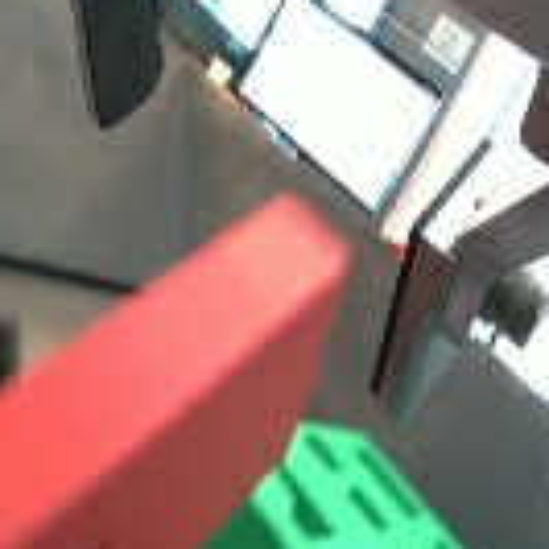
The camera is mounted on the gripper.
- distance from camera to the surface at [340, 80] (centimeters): 244.0
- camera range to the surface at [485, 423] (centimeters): 55.4
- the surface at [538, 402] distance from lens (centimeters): 55.0
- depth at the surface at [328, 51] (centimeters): 246.6
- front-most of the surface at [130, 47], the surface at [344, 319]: surface at [130, 47]
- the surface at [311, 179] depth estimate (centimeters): 64.5
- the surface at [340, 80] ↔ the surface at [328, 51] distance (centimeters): 10.0
